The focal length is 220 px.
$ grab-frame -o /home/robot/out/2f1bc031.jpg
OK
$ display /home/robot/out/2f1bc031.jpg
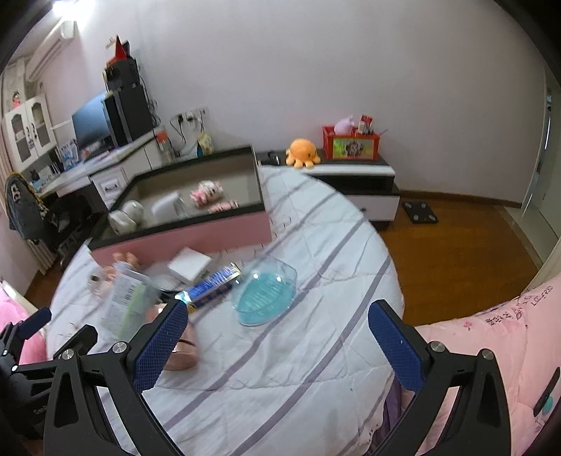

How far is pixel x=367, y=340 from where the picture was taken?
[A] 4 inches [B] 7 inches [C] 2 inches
B
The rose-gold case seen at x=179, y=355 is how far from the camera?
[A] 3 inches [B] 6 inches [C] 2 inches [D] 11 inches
B
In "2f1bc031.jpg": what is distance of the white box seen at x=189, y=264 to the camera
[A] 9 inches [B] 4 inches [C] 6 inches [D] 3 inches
A
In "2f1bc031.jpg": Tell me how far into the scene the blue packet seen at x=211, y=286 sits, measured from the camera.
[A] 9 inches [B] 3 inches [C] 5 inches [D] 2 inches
A
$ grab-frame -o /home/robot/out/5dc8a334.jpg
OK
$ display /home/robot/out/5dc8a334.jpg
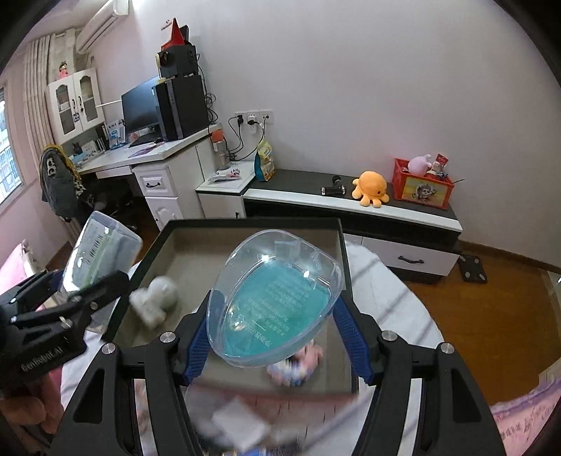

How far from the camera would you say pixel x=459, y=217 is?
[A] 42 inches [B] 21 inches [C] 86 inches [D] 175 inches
A
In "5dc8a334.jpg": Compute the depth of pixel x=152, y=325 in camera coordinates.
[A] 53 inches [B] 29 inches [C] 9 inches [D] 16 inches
C
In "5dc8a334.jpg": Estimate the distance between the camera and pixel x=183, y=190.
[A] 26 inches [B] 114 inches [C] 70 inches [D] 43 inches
D
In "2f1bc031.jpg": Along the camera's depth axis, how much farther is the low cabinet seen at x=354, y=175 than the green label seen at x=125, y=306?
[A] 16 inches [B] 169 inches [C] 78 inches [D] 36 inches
D
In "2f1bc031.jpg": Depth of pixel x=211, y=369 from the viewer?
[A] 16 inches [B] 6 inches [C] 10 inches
B
